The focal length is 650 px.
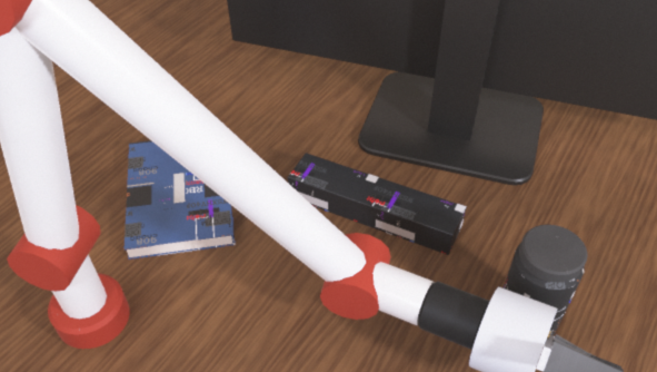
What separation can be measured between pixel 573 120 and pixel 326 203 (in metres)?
0.362

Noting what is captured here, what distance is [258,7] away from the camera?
81.6cm

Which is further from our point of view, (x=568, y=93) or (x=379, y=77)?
(x=379, y=77)

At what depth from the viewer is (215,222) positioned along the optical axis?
722 mm

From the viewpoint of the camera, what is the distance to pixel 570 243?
1.859 ft

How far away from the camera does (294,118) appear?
0.870 m

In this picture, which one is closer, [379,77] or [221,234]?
[221,234]

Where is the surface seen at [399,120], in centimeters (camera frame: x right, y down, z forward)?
(9.3, -8.4, 85.0)

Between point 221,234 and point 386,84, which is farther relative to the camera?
point 386,84

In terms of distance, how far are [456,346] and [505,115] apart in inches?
13.88

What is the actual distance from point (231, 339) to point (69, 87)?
0.484 metres

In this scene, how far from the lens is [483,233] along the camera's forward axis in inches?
28.75

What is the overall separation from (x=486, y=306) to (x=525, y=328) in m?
0.041

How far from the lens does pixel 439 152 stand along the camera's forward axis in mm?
808

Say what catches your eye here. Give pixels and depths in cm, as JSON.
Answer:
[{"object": "box", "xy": [378, 203], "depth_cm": 71.5}, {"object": "book", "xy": [170, 207], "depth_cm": 73.8}, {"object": "monitor", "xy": [520, 38], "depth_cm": 73.2}, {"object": "jar", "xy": [548, 267], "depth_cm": 54.8}]

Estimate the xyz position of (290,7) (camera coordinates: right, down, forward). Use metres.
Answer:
(-0.046, -0.216, 0.801)

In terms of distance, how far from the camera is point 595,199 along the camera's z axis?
76.4 cm

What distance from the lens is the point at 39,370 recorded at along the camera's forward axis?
619mm
